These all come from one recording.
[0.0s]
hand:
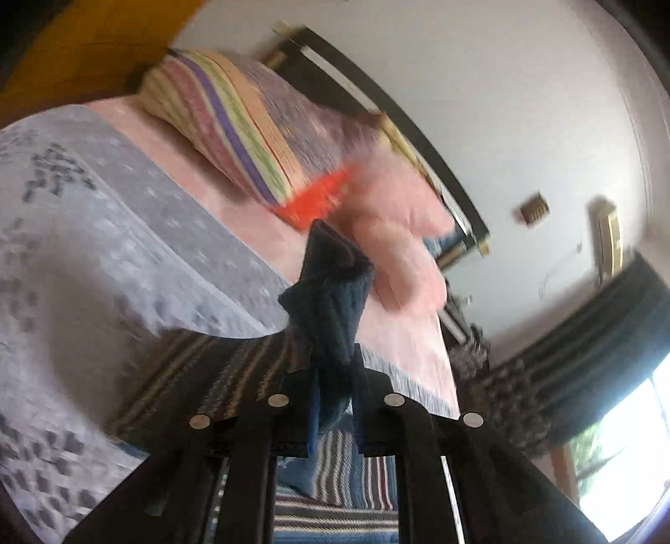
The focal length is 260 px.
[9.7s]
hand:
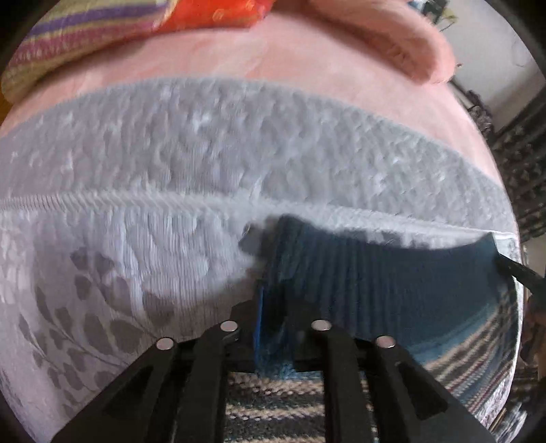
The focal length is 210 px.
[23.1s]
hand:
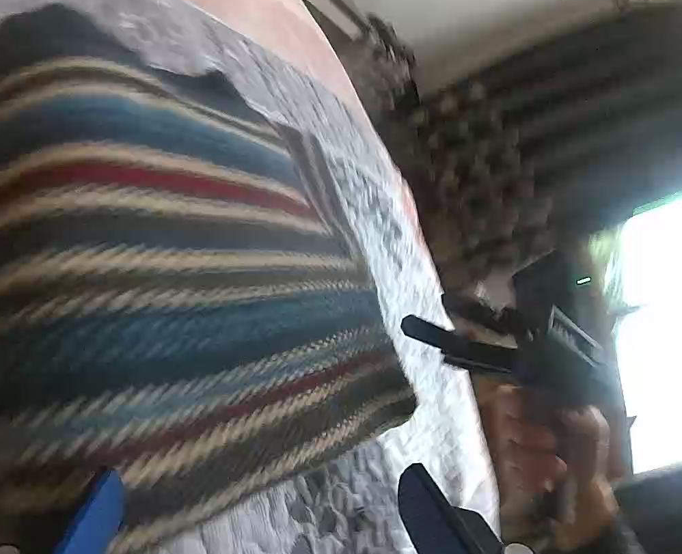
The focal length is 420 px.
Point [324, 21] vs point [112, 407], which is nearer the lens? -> point [112, 407]
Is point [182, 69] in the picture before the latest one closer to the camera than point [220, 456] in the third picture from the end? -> no
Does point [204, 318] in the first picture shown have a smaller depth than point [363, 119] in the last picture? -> yes
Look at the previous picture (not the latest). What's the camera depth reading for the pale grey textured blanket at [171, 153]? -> about 13.8 cm
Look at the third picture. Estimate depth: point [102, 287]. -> about 11.9 cm
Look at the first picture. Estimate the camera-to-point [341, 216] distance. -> about 91.5 cm
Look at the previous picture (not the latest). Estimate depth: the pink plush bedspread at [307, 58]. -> about 23.3 cm
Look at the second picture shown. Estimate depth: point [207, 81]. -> about 17.1 cm
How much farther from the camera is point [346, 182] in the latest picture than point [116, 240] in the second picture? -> 35.9 cm
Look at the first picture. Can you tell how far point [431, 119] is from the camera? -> about 129.1 cm
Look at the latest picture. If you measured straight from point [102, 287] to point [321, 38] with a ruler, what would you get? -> about 76.7 cm
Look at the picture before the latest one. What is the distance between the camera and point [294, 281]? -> about 12.2 cm
